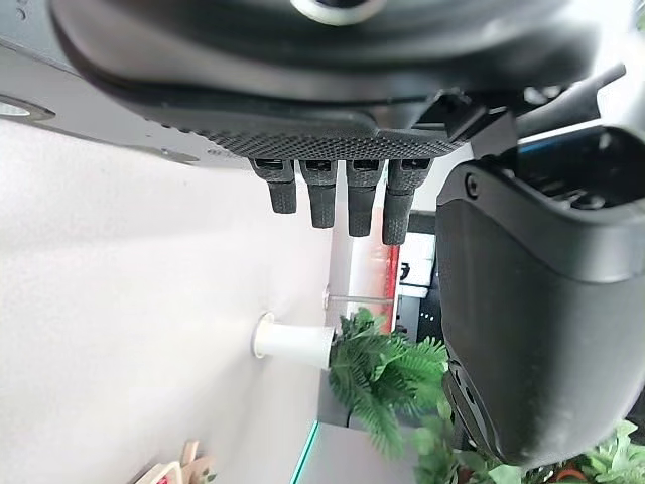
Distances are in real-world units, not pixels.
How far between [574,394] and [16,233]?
0.346 metres

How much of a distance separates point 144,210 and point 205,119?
0.349 metres

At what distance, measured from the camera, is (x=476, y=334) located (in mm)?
88

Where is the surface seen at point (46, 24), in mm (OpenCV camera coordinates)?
(-138, -106, 139)

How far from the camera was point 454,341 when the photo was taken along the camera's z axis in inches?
4.05

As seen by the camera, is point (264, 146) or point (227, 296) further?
point (227, 296)

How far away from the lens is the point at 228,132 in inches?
2.62

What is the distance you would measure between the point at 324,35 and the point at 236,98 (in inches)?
0.77

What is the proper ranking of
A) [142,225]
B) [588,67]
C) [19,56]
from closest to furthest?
[588,67] → [19,56] → [142,225]

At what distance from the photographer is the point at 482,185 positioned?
6.9 cm

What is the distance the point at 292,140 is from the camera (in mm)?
79

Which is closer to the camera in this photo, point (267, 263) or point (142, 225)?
point (142, 225)

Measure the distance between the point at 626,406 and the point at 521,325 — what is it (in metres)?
0.038

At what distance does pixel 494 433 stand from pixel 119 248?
36.5 centimetres

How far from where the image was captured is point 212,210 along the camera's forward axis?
45.9cm

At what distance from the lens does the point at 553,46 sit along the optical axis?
0.046 m

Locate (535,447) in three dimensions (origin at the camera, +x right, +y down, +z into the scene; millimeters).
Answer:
(52, 52, 81)

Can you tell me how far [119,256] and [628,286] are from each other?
39.0 cm

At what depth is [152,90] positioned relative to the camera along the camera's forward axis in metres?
0.055

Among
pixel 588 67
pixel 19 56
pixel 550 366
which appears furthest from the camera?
pixel 19 56

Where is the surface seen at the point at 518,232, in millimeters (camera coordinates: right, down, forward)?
(36, -4, 63)

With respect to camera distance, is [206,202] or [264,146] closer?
[264,146]

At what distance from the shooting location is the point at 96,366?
302 mm
